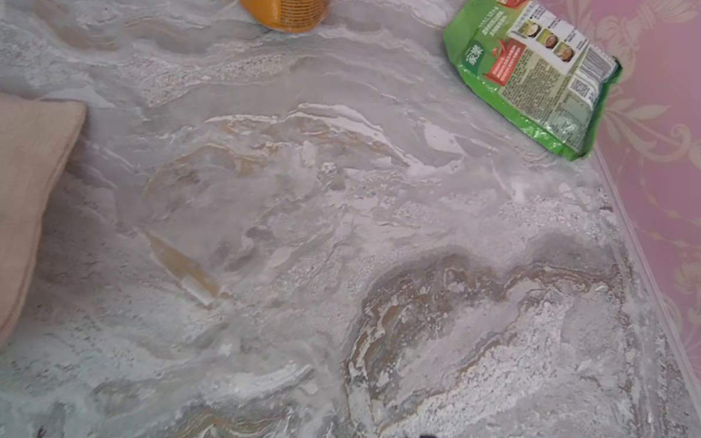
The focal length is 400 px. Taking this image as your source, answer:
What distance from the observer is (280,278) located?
0.239m

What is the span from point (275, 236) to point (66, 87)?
14.0 cm

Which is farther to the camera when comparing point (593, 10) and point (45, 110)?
point (593, 10)

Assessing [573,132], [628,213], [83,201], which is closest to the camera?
[83,201]

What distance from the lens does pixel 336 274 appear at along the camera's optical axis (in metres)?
0.245

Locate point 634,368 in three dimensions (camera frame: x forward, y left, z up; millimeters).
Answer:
(257, -207, -102)

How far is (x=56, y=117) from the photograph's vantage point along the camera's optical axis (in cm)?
24.7

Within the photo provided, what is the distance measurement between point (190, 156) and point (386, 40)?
0.554 feet

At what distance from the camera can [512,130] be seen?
0.312 metres

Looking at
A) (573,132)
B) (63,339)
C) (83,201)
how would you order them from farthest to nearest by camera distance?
(573,132) → (83,201) → (63,339)

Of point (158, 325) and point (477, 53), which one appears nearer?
point (158, 325)

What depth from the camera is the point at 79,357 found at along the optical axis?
20.9 centimetres

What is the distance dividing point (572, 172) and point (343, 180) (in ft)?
0.636

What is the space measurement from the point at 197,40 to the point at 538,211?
265mm

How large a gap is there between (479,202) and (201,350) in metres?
0.199

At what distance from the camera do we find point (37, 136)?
241 mm

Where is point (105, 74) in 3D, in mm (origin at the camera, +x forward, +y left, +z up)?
(263, 142, 79)

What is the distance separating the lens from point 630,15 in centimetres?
34.0

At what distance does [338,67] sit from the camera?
29.9 cm

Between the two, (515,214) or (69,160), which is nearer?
(69,160)

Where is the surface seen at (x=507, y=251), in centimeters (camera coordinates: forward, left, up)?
(27.2, -11.5, -2.2)

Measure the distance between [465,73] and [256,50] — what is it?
0.156 meters

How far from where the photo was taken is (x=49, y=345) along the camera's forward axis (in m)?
0.209
